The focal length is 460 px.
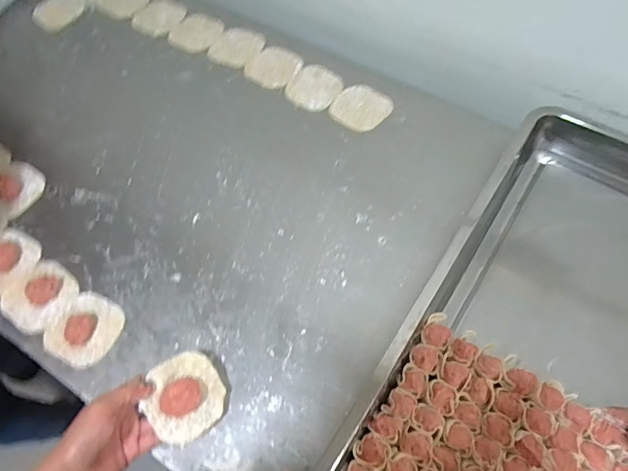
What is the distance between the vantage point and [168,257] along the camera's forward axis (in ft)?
1.92

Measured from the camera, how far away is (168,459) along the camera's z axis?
19.02 inches

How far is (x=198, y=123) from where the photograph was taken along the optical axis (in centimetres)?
67.5

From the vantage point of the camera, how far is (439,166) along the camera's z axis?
622 mm

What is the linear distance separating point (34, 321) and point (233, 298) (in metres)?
0.24

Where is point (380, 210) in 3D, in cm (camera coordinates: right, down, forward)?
(8.8, -3.3, 60.4)

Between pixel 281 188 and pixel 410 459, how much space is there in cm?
35.9

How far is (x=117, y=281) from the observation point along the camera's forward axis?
0.57 m

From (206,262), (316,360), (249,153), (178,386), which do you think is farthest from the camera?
(249,153)

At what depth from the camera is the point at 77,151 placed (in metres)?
0.65

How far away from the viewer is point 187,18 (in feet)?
2.56

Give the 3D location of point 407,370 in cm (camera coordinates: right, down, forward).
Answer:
(9.8, 14.1, 47.9)

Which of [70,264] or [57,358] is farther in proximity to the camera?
[70,264]

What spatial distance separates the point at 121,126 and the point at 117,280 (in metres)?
0.24

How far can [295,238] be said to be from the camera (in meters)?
0.59

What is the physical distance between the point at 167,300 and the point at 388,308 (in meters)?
0.27

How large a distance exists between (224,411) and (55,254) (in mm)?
307

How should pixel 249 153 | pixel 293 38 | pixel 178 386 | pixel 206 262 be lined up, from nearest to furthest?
pixel 178 386
pixel 206 262
pixel 249 153
pixel 293 38

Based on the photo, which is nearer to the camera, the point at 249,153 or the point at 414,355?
the point at 414,355

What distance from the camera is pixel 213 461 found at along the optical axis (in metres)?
0.48

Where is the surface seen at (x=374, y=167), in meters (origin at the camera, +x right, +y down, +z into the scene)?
(0.084, -0.094, 0.637)

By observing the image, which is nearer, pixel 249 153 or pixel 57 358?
pixel 57 358

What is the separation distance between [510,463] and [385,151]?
40.7 cm
